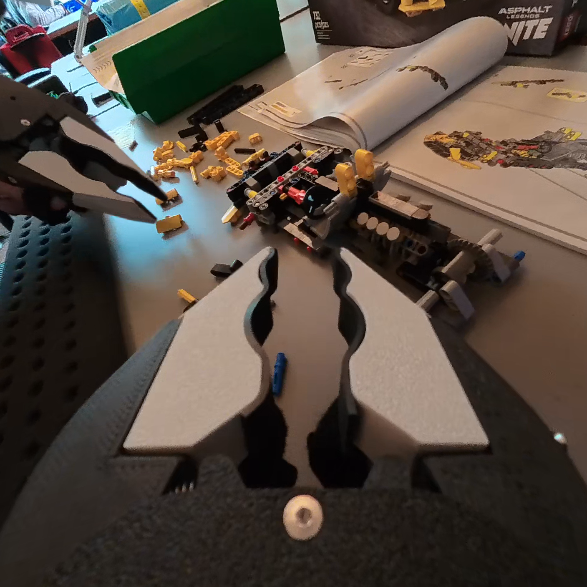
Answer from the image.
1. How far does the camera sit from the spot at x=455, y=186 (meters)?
Roughly 0.241 meters.
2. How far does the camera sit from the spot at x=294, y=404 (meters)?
Roughly 0.182 meters.
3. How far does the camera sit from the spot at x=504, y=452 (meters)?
Roughly 0.060 meters.
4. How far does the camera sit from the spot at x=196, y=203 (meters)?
Roughly 0.352 meters.
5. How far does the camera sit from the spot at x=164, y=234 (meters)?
Roughly 0.333 meters.
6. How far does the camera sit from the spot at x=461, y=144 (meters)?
Roughly 0.267 meters.
